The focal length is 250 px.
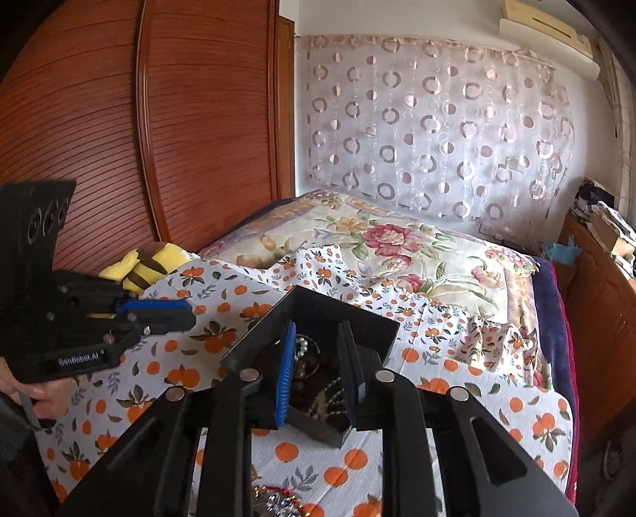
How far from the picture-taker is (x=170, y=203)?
80.1cm

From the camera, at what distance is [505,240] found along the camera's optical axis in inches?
59.81

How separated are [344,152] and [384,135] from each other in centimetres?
39.8

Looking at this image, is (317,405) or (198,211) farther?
(198,211)

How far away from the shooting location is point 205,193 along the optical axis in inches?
36.92

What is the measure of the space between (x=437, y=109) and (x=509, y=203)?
896 mm

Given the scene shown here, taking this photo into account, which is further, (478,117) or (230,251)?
(478,117)

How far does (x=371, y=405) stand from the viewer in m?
0.070

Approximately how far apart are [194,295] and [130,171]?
26.12 inches

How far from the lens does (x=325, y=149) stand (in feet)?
6.619

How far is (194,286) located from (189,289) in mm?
12

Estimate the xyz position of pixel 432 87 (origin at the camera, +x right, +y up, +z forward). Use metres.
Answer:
(0.854, 1.338, 1.294)

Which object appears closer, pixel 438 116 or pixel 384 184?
pixel 438 116

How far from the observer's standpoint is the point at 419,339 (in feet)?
1.963

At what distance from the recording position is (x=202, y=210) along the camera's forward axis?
3.138 ft

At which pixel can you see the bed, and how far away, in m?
(457, 370), 0.236 m

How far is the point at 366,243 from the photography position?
3.403ft

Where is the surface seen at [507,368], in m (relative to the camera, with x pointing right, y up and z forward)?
(0.506, -0.266, 0.463)
